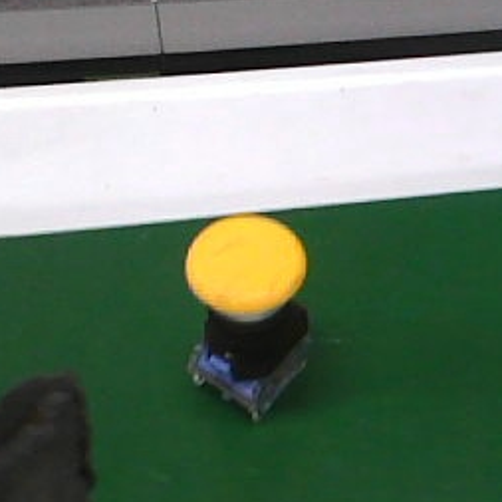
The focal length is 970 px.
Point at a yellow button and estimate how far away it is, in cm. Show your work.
Position in the image: (245, 264)
Edge pixels: (187, 265), (306, 265)
Size in the image = 306 - 187 = 119 px
Actual size ≈ 3.7 cm
Distance = focal length · actual size / size in the image = 970 · 3.7 / 119 = 30.2 cm
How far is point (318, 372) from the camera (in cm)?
36.7
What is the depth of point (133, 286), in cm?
38.8
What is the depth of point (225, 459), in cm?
34.3
